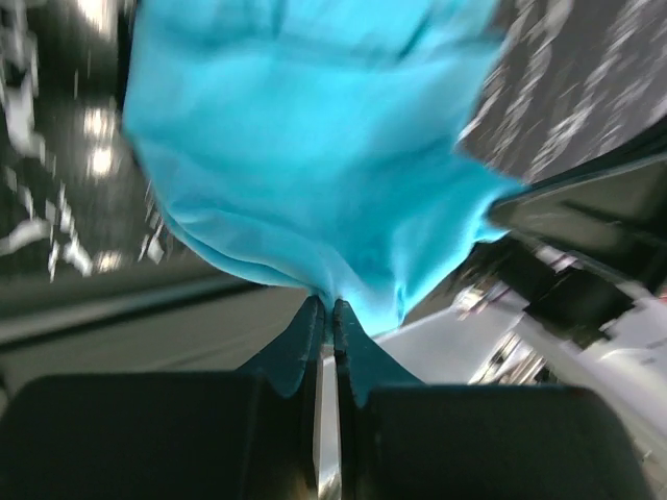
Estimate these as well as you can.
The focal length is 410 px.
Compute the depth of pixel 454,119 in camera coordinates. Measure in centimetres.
27.1 cm

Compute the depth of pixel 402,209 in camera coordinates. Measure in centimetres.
23.2 cm

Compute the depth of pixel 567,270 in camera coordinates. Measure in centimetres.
46.6 cm

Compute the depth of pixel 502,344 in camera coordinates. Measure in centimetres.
87.7 cm

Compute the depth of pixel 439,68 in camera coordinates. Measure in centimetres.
24.0 cm

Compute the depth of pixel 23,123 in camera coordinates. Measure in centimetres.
14.9 cm

